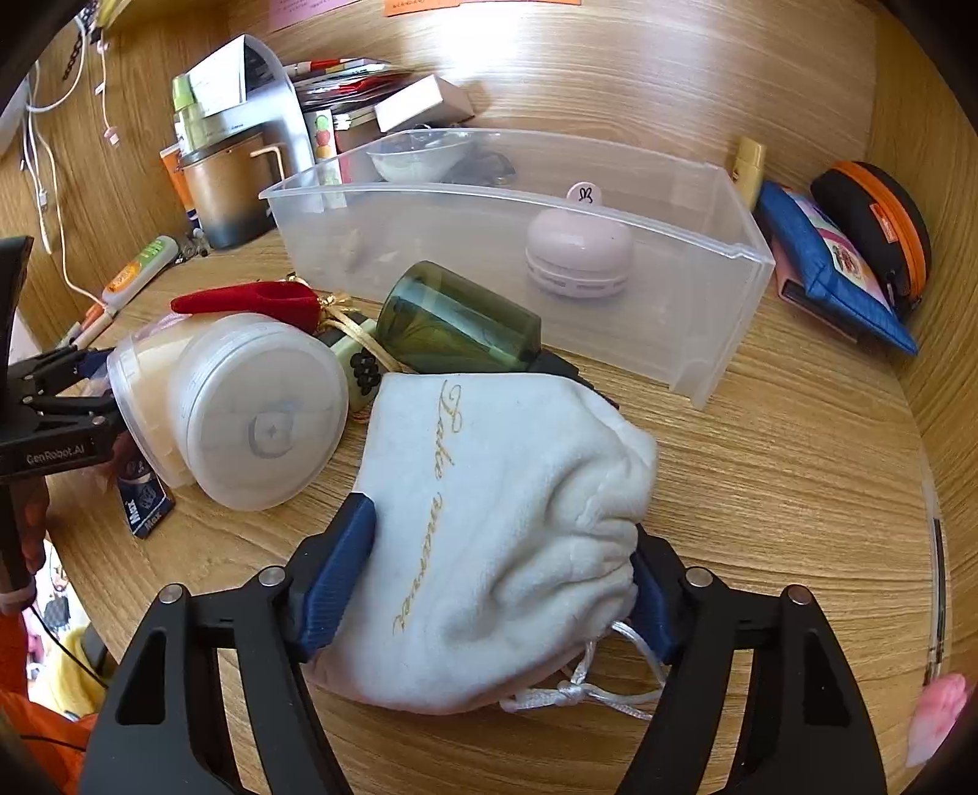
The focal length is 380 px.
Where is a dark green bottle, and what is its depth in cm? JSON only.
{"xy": [439, 321], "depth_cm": 12.9}
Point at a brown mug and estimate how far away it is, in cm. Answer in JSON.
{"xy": [229, 172], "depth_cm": 23.8}
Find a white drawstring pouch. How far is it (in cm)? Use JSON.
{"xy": [507, 490], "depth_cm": 8.4}
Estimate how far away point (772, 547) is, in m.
0.11
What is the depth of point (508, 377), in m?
0.11
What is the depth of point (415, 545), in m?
0.09
